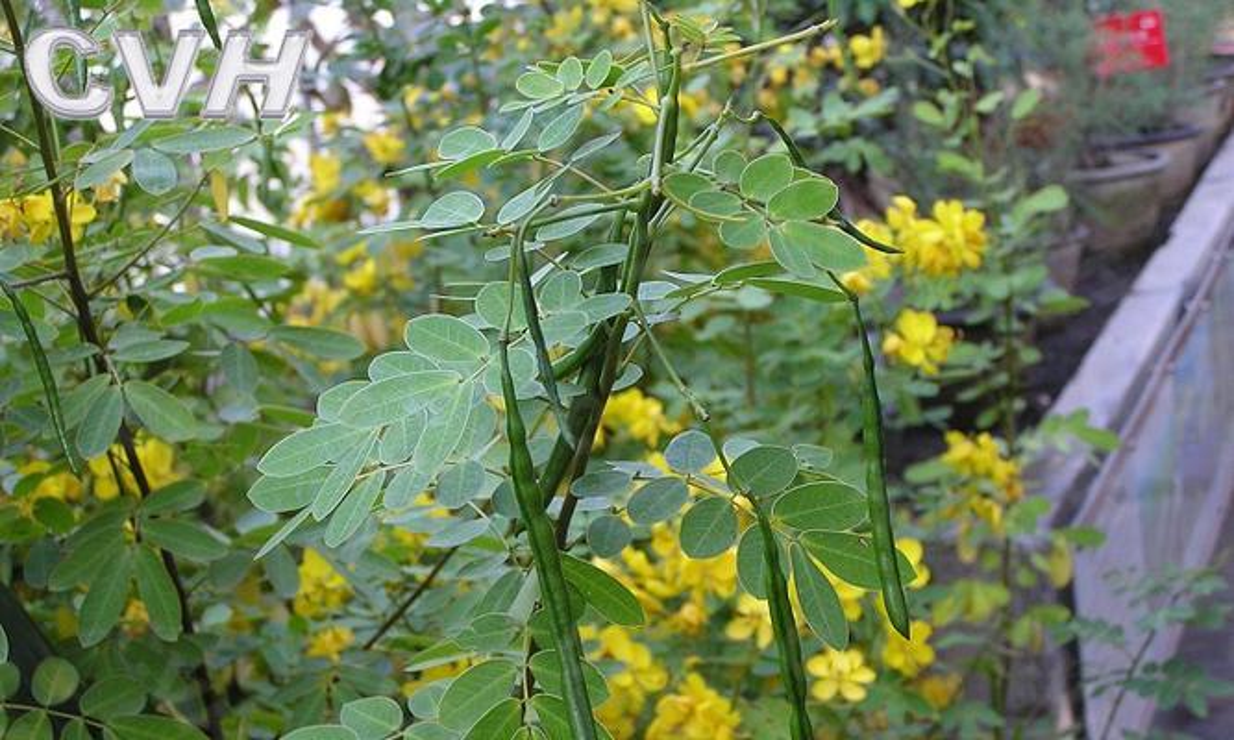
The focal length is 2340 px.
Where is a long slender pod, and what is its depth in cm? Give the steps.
Position in the image: (542, 544)
Edges: (513, 259), (583, 737)
Size in pixels = sqrt((583 - 513)**2 + (737 - 259)**2) = 483 px
True size ~ 13.2 cm
Depth = focal length * true size / size in pixels = 2340 * 13.2 / 483 = 64.0 cm
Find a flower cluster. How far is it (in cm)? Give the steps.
Position in the image: (937, 237)
Edges: (887, 222), (985, 250)
Size in pixels = sqrt((985 - 887)**2 + (250 - 222)**2) = 102 px
True size ~ 5.1 cm
Depth = focal length * true size / size in pixels = 2340 * 5.1 / 102 = 117.0 cm
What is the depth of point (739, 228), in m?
0.671
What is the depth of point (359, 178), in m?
1.362
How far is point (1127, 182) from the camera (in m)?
1.733
